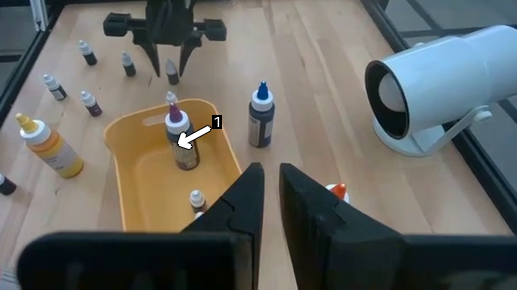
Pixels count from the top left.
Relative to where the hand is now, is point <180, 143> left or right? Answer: left
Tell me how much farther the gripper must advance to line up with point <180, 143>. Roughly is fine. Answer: ~23 cm
